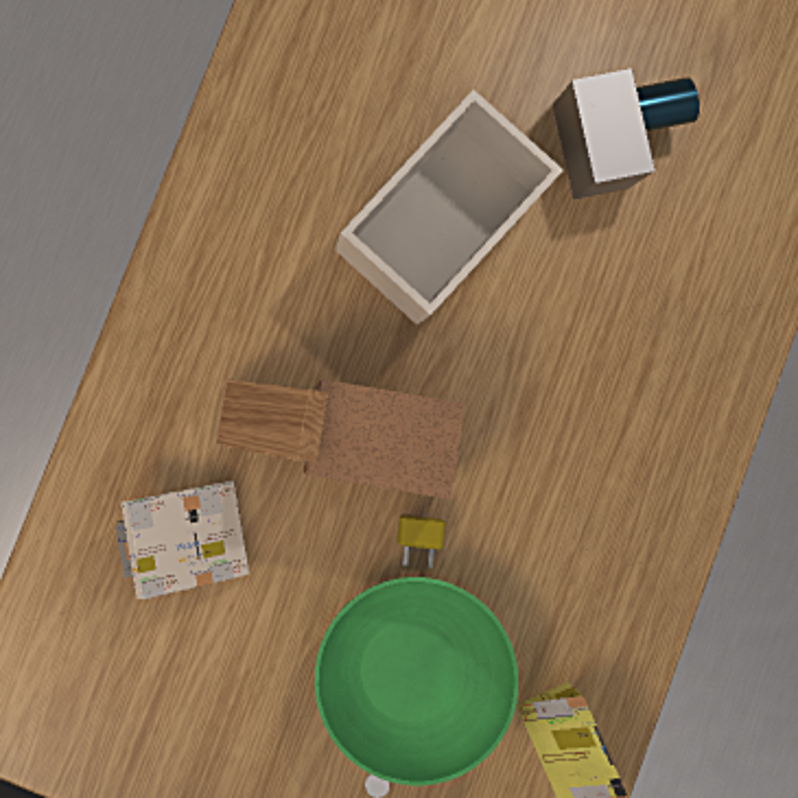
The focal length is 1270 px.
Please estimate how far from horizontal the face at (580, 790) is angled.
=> 50 deg
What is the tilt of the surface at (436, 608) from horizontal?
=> 34 deg
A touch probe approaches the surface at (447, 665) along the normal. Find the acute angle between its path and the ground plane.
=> 90 deg
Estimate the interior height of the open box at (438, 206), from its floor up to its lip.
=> 8.3 cm
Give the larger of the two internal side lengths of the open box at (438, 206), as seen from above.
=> 13.2 cm
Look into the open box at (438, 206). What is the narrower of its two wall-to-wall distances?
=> 7.6 cm
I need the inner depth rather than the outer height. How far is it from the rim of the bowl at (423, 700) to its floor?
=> 3.8 cm
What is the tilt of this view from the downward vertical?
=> 6 deg
